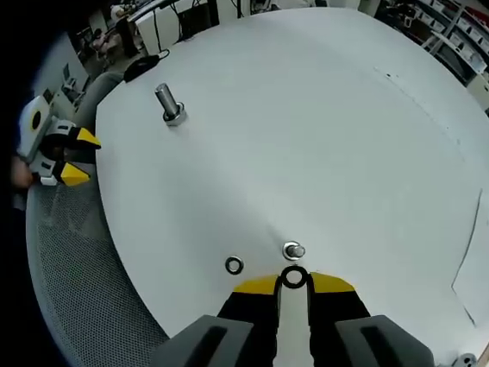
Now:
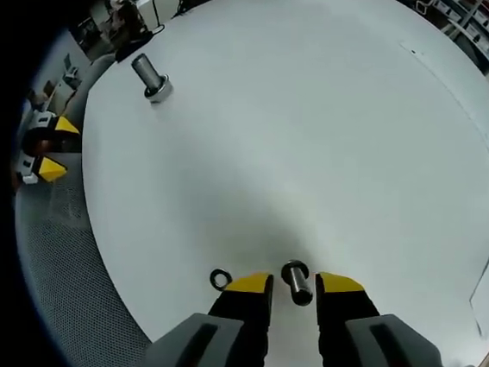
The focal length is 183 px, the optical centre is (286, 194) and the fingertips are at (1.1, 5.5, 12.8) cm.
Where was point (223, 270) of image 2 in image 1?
[236, 258]
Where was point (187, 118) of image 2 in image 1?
[203, 143]
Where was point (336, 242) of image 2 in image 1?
[320, 246]
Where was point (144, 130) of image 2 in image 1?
[164, 150]
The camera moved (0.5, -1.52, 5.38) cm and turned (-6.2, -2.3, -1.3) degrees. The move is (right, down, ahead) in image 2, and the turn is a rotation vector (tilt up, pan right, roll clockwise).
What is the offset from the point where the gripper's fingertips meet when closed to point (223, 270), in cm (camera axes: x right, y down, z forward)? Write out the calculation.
Match in image 1: (236, 258)
Lens distortion: too large to triangulate
Depth ≈ 13.1 cm
Right of the camera ≈ -5.1 cm
Down from the camera ≈ 6.1 cm
Offset = (right, down, depth) - fingertips = (-5.1, 6.1, 13.1) - (1.1, 5.5, 12.8) = (-6.2, 0.6, 0.3) cm
Is that point where the fingertips would close? no
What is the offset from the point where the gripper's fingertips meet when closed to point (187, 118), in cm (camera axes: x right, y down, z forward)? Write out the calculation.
Match in image 1: (203, 143)
Lens distortion: too large to triangulate
Depth ≈ 15.7 cm
Right of the camera ≈ -10.2 cm
Down from the camera ≈ -7.8 cm
Offset = (right, down, depth) - fingertips = (-10.2, -7.8, 15.7) - (1.1, 5.5, 12.8) = (-11.3, -13.3, 2.9) cm
Is that point where the fingertips would close? no
